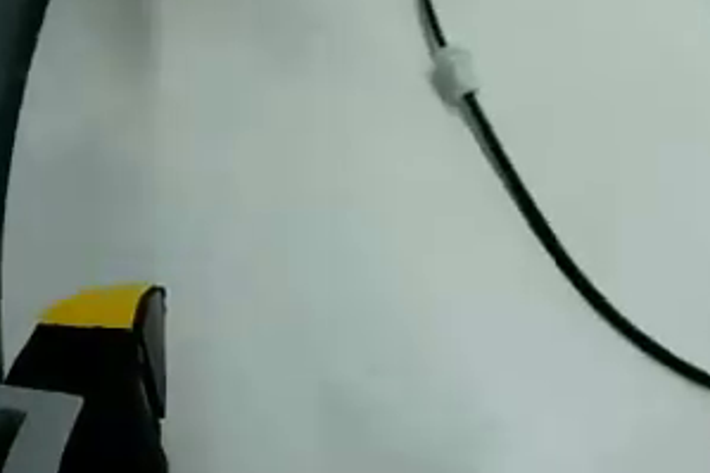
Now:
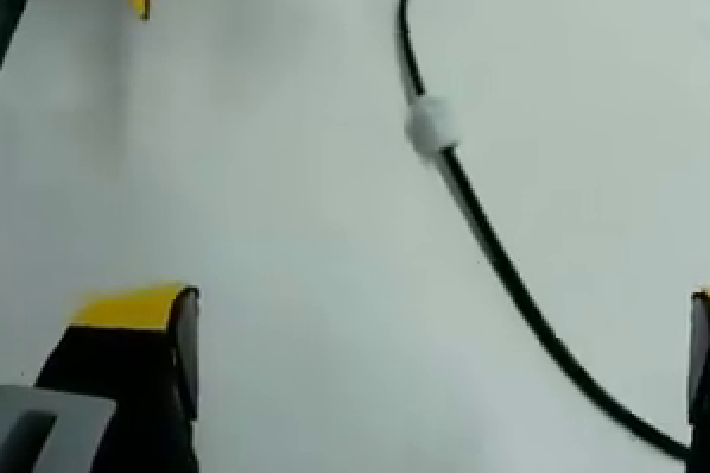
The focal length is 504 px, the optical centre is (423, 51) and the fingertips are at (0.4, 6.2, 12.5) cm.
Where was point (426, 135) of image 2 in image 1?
[449, 82]
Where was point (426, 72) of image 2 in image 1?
[446, 26]
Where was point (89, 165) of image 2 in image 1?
[122, 126]
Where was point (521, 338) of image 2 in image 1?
[544, 276]
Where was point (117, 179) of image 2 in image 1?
[148, 141]
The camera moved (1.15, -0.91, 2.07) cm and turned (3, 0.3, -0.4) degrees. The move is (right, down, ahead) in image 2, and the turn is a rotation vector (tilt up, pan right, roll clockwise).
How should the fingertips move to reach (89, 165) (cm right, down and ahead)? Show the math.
In image 1: (122, 126)
Lens distortion: too large to triangulate
Depth ≈ 21.7 cm
Right of the camera ≈ -17.5 cm
Down from the camera ≈ 5.9 cm
From the fingertips = (right, down, depth) − fingertips = (-17.5, 5.9, 21.7) − (0.4, 6.2, 12.5) = (-17.9, -0.3, 9.2) cm
Would the fingertips close on that exact spot? no
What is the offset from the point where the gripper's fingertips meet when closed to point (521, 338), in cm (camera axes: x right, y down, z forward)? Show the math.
In image 1: (544, 276)
Lens distortion: too large to triangulate
Depth ≈ 19.8 cm
Right of the camera ≈ 4.4 cm
Down from the camera ≈ 13.0 cm
From the fingertips = (right, down, depth) − fingertips = (4.4, 13.0, 19.8) − (0.4, 6.2, 12.5) = (4.0, 6.8, 7.3) cm
Would the fingertips close on that exact spot? no
